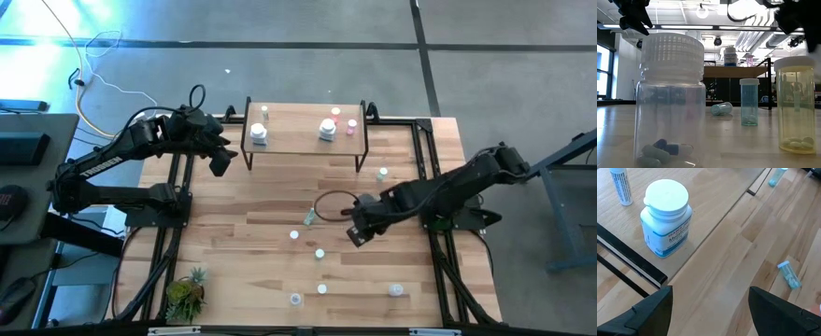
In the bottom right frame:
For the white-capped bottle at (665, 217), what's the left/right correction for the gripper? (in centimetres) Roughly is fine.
Left 4cm

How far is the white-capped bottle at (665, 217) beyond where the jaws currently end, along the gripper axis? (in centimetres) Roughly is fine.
About 7cm

